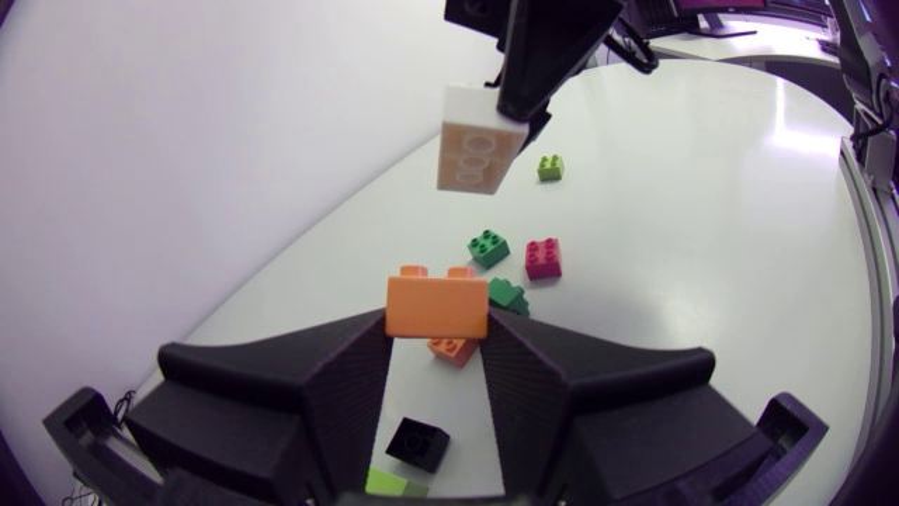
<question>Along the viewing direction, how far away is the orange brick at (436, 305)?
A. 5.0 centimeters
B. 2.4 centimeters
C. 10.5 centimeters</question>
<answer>C.</answer>
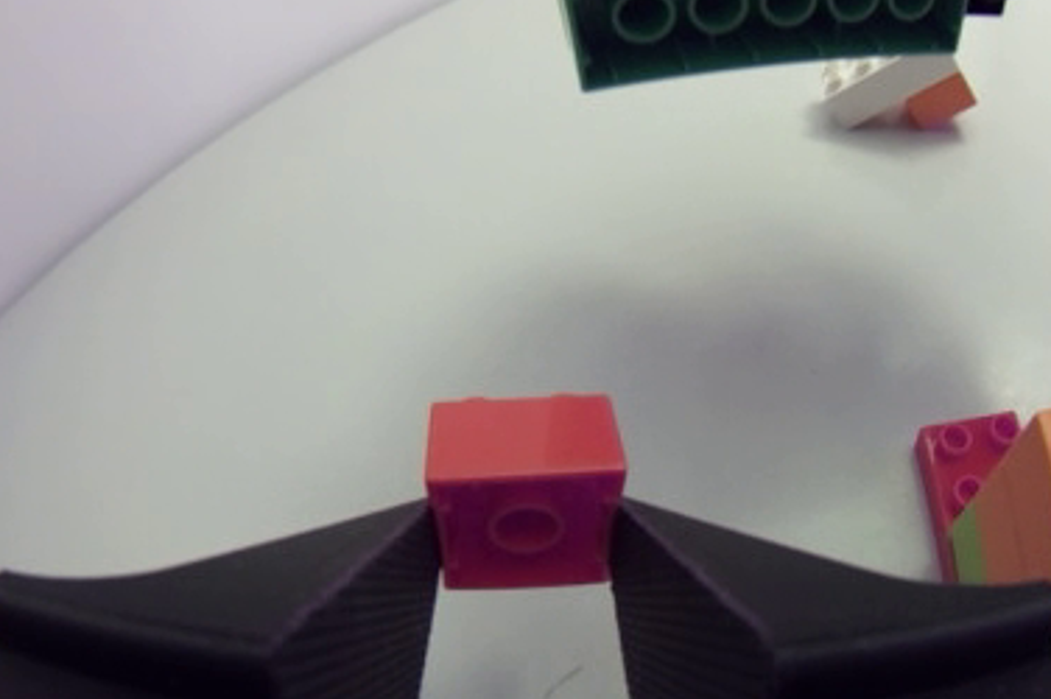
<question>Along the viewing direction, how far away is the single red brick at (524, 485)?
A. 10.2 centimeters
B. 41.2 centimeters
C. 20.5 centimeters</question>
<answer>A.</answer>
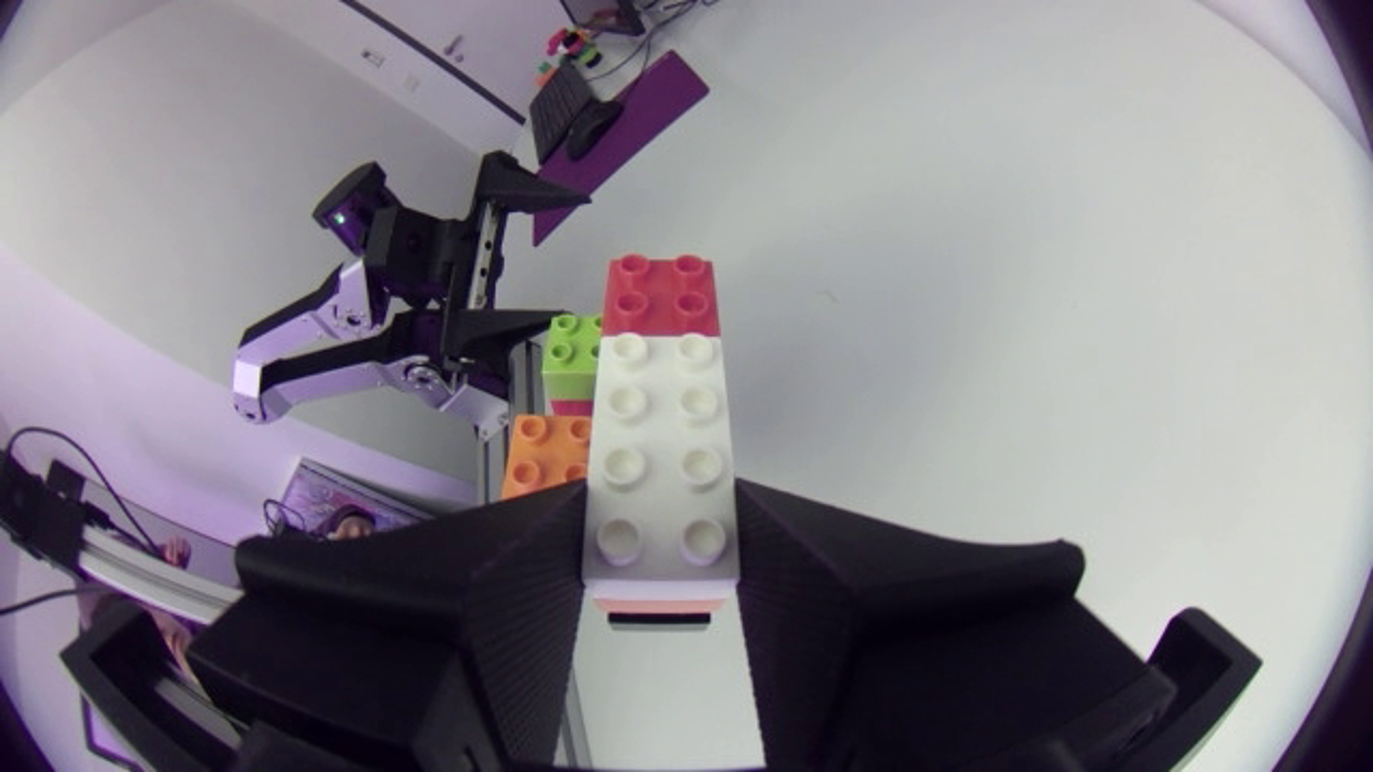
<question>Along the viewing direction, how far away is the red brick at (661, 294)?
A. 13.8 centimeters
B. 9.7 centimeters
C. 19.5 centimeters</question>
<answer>A.</answer>
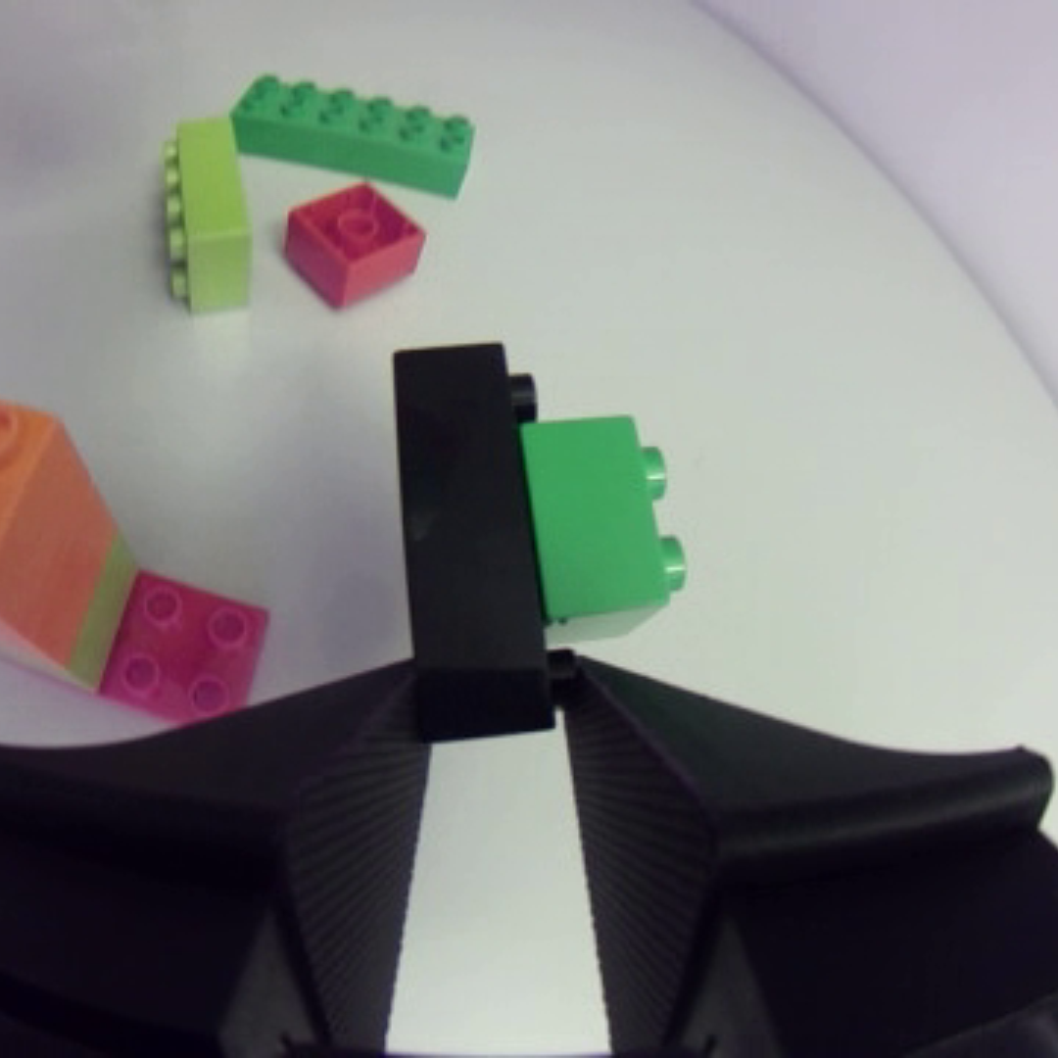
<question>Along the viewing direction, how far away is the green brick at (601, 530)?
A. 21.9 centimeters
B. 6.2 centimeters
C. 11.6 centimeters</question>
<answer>C.</answer>
